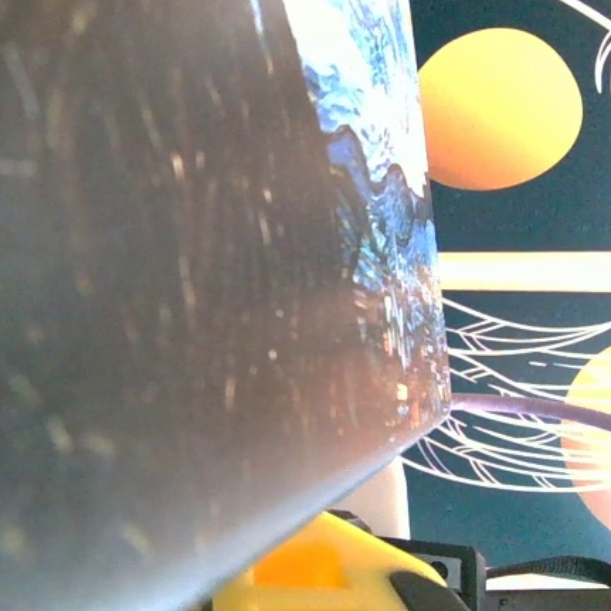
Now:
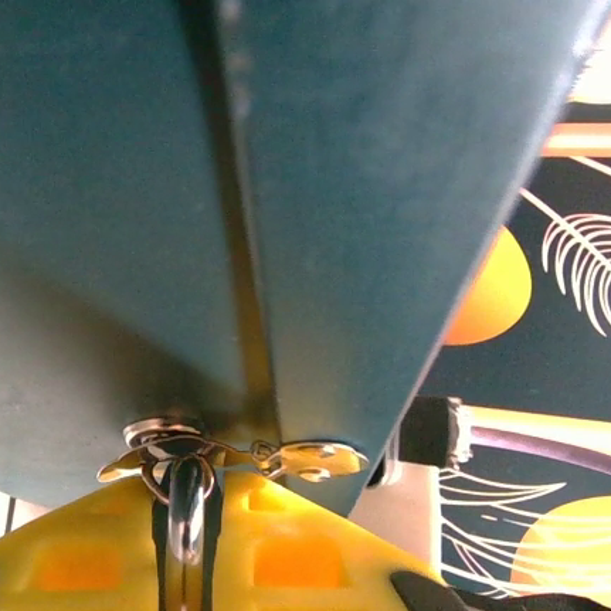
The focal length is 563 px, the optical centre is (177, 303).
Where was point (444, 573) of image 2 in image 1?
[492, 423]
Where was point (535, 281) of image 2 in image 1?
[586, 106]
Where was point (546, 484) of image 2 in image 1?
[598, 324]
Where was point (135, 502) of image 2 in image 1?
moved
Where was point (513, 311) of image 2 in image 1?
[559, 146]
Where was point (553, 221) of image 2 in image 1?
[609, 33]
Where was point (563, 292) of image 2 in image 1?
out of view
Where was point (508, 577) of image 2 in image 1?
[558, 420]
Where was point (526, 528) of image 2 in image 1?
[578, 370]
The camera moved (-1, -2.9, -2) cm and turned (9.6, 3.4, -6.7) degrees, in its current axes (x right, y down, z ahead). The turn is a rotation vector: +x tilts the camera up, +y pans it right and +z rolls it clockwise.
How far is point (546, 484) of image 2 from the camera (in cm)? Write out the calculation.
In image 1: (598, 324)
Lens distortion: too large to triangulate
Estimated depth ≈ 61.2 cm
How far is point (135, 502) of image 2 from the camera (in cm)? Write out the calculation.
In image 1: it moved, so can't triangulate
Estimated depth ≈ 8.0 cm
